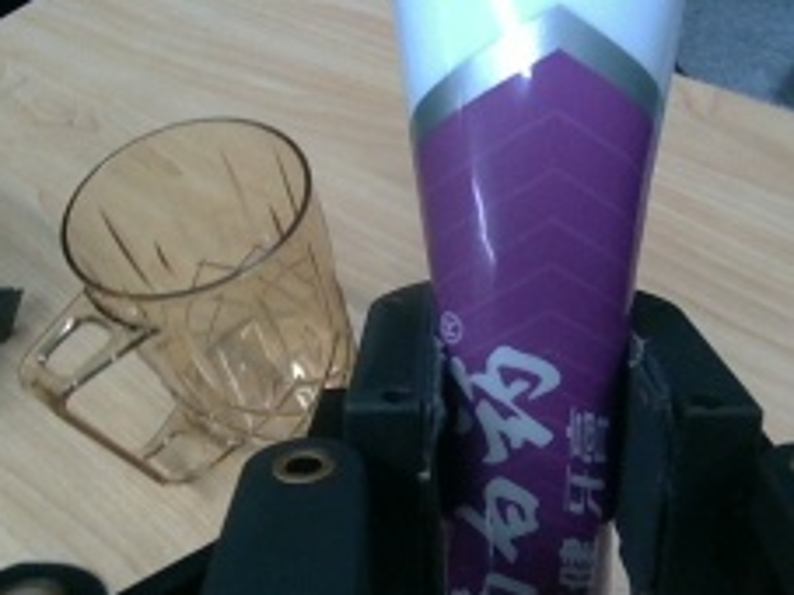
Which direction, left or right, would a camera pan that heads away from the cup? Answer: right
If the cup were pushed to the left in the image, would it end up nearer the photo's centre? Answer: no
